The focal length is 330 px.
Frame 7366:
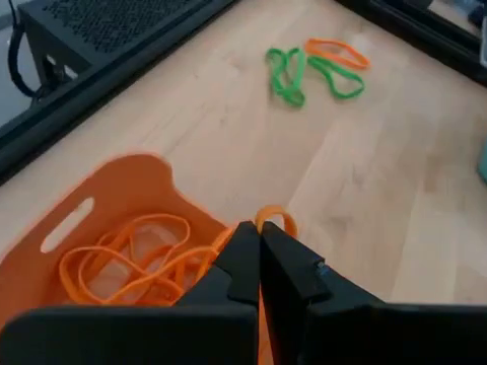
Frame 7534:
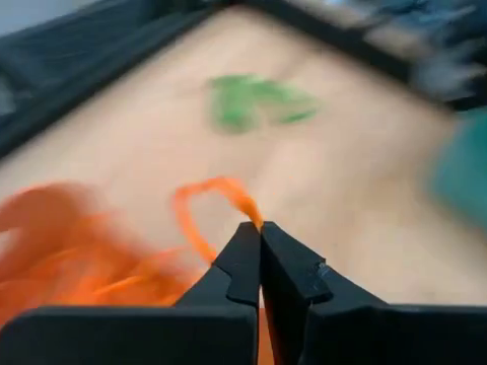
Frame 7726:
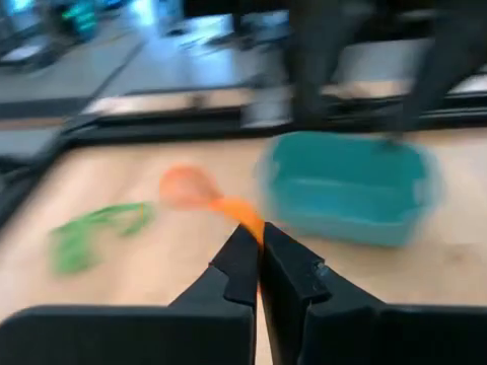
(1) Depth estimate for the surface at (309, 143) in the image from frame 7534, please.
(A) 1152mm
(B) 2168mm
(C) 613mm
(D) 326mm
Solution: D
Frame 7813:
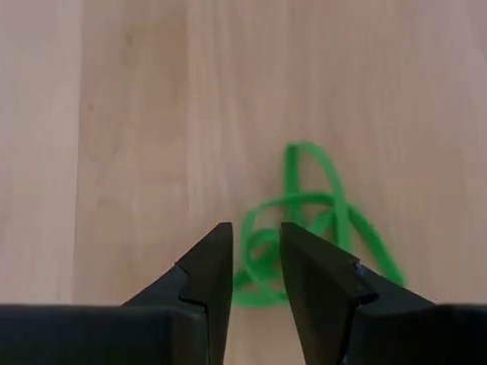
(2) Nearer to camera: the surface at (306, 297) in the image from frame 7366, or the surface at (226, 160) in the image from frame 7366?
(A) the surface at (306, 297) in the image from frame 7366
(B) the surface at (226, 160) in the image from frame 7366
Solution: A
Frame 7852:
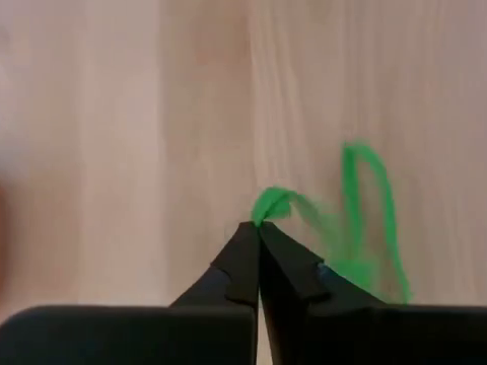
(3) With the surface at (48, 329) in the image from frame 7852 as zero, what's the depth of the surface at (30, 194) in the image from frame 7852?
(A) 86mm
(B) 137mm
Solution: B
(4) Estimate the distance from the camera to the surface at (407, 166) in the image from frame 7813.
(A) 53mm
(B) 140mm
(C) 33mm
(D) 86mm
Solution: B
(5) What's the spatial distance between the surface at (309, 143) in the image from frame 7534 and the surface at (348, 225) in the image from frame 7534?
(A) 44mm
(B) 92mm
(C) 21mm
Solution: B
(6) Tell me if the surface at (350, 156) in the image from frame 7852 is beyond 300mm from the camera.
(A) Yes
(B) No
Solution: B
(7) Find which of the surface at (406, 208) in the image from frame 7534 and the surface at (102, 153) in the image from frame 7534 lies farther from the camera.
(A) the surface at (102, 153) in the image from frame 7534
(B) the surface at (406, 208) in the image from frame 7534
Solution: B
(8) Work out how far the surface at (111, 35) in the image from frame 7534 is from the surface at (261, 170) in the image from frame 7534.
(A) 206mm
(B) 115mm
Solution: A
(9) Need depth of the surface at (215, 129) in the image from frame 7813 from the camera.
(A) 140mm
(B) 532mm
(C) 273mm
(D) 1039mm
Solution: A
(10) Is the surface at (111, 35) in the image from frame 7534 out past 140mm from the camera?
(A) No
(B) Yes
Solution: B
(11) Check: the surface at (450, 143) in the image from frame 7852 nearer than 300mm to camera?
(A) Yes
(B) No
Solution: A
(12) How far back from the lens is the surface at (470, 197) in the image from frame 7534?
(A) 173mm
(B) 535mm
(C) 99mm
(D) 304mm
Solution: D
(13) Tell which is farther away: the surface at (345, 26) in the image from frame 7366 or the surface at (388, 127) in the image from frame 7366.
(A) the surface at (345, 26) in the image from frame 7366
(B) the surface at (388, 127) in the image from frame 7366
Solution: A
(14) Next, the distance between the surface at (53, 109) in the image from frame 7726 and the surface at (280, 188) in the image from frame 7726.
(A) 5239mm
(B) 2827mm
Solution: B
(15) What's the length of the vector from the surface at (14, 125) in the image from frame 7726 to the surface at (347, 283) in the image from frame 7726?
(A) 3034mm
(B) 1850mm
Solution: A
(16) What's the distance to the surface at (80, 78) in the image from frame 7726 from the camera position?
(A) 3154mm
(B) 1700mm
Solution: A
